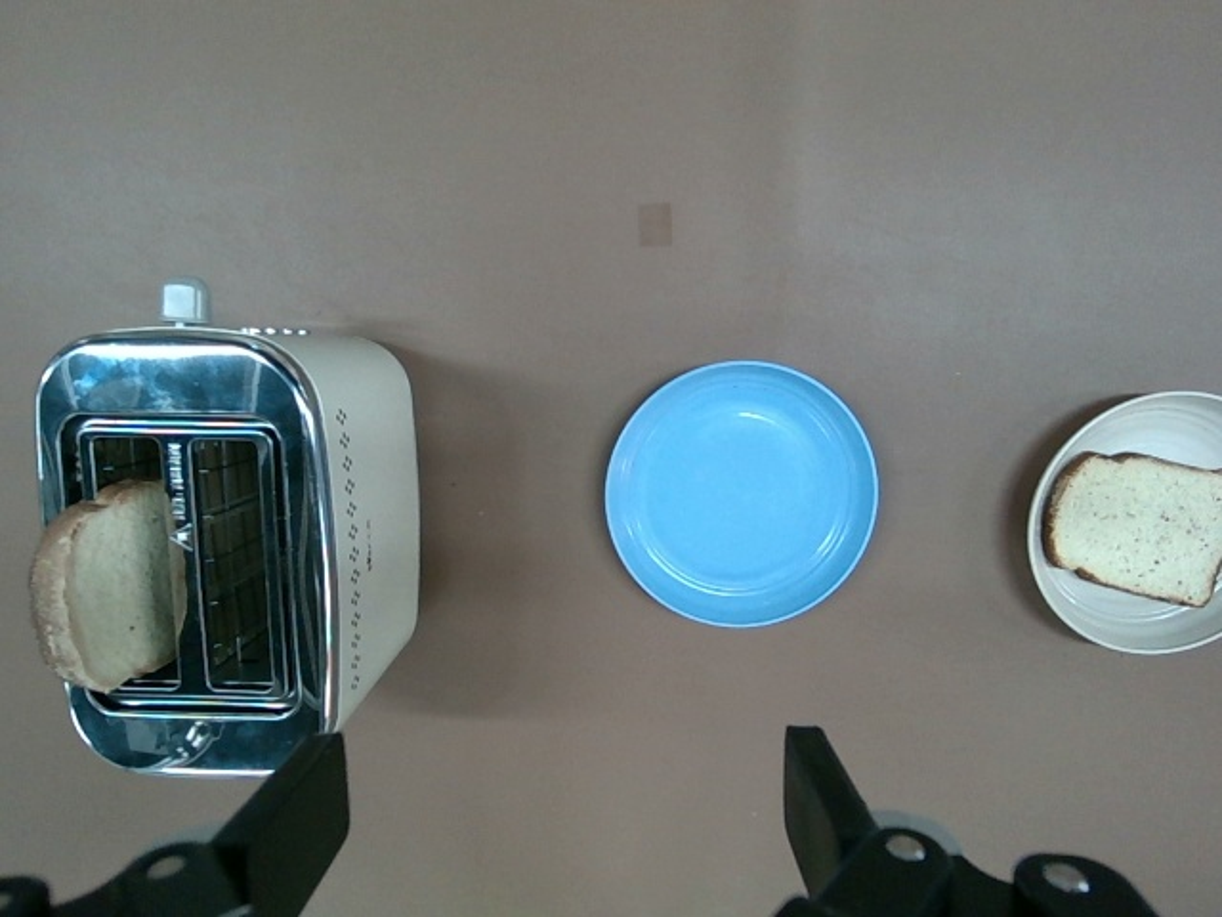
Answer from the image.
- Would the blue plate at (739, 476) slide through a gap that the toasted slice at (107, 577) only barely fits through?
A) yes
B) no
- B)
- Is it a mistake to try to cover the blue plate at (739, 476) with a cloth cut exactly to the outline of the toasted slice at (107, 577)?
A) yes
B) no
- A)
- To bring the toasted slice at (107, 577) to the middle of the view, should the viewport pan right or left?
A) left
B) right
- A)
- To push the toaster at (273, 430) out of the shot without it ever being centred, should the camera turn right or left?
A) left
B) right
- B)
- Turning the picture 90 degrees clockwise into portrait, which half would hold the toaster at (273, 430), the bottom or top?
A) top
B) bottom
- A)
